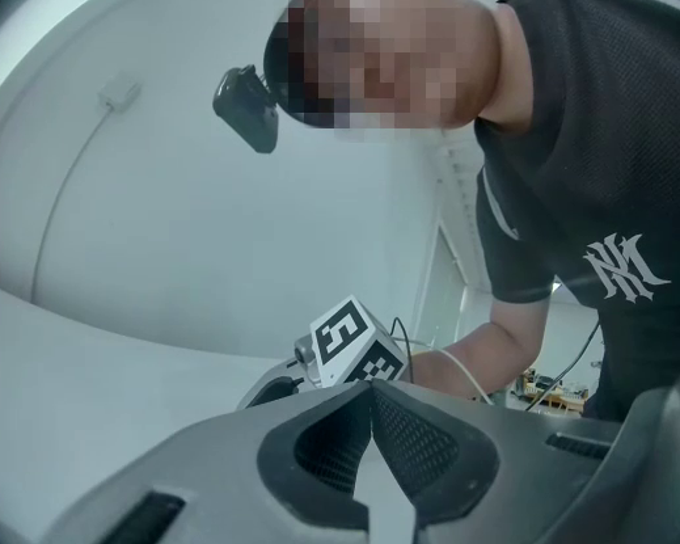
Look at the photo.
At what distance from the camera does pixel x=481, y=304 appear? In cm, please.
435.2 centimeters
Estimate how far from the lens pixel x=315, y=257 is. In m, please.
0.797 meters
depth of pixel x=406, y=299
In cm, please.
151.1 centimeters
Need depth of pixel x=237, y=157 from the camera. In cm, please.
54.4 centimeters
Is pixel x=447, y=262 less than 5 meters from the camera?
Yes
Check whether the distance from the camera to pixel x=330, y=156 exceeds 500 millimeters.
Yes
